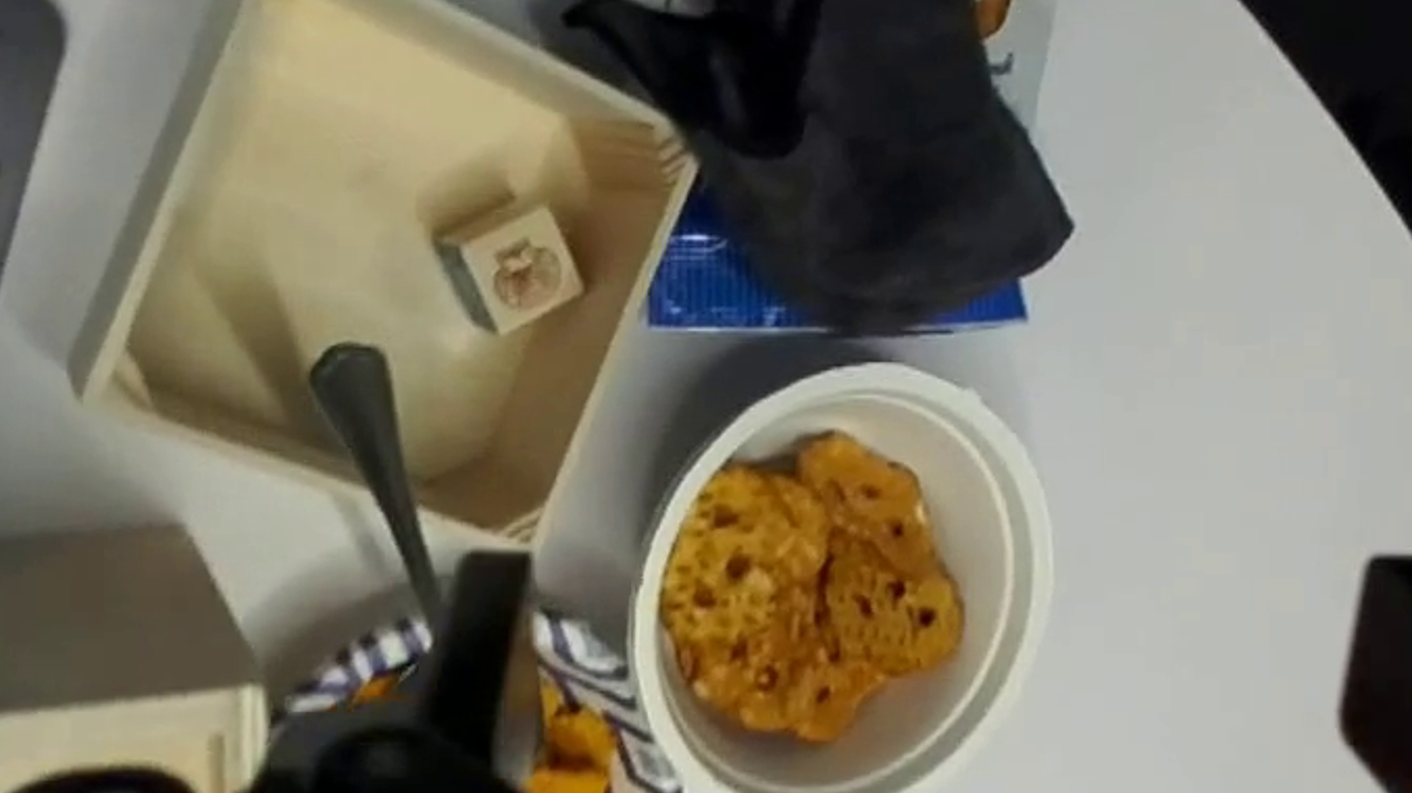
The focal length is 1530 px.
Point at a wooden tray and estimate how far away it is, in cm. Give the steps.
Position in the image: (392, 119)
Edge pixels: (161, 151), (609, 357)
Apparent span = sqrt((609 - 161)^2 + (357 - 151)^2) = 493 px
Physical span: about 13.5 cm
Distance from the camera = focal length * physical span / apparent span = 1530 * 13.5 / 493 = 41.9 cm
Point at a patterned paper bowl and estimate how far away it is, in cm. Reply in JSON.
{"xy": [586, 671], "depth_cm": 48.0}
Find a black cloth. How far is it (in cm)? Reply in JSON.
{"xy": [873, 171], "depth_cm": 46.1}
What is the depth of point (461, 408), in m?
0.48
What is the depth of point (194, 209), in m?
0.44
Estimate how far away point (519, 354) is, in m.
0.49
